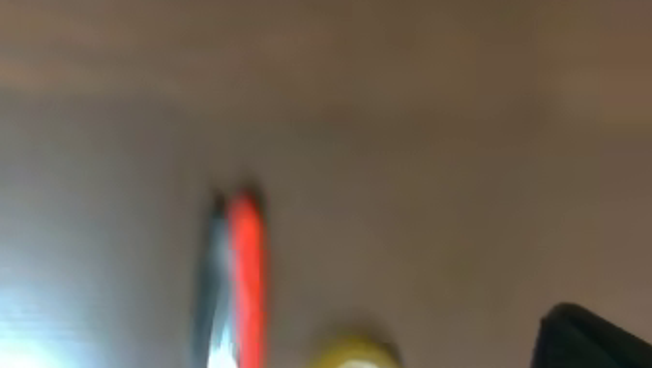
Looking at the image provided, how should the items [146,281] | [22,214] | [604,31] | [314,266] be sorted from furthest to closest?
[604,31], [314,266], [146,281], [22,214]

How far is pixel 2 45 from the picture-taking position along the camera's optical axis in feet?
1.02

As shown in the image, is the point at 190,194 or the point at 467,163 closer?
the point at 190,194

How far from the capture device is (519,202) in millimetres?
399

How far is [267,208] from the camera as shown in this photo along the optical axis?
14.18 inches

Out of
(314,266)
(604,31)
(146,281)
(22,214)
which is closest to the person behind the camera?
(22,214)

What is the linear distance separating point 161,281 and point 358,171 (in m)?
0.13

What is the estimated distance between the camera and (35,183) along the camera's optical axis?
12.80 inches

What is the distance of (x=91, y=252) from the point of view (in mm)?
337

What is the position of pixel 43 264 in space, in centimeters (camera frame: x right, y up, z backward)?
(-15.5, -4.5, -33.1)

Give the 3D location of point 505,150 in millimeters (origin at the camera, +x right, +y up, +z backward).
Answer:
(105, 21, -394)

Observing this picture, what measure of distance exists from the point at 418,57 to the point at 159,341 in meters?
0.22

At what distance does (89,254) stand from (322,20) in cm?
18.6

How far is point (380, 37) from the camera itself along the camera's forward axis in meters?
0.37

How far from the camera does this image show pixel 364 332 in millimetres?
384

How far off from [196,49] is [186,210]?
90 mm

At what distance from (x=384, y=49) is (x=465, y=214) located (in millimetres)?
109

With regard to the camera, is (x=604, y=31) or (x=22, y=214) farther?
(x=604, y=31)

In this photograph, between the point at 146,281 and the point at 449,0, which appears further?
the point at 449,0

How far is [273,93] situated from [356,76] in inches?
1.95

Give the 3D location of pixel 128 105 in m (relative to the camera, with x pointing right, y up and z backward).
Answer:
(-0.109, 0.043, -0.333)

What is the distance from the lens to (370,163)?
373mm

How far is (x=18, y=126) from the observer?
12.57 inches
